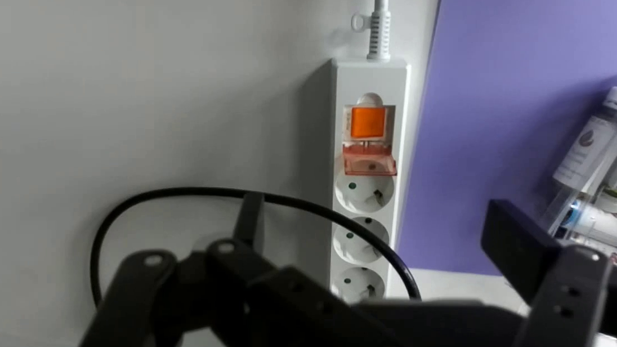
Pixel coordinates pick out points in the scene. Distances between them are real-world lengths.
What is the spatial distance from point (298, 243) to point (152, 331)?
26.5cm

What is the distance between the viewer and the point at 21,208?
34.7 cm

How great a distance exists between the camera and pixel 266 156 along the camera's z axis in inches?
12.60

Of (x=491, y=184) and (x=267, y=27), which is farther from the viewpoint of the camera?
(x=491, y=184)

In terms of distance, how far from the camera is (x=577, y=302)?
0.296ft

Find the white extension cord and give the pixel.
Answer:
[366, 196]

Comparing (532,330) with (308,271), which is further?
(308,271)

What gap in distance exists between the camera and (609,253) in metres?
0.310

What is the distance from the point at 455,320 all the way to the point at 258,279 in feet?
0.148

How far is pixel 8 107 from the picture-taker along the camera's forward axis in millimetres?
314

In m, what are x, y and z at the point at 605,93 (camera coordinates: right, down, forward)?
(0.207, -0.056, 0.290)

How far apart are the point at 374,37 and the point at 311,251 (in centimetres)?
18.2

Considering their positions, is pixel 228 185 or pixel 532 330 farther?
pixel 228 185

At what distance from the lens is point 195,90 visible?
0.993 feet

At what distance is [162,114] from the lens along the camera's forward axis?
0.311 meters

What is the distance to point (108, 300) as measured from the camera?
0.304 ft

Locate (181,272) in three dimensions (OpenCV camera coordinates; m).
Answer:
(-0.035, 0.027, 0.111)

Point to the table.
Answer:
(163,101)

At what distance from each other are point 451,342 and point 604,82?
0.284 meters
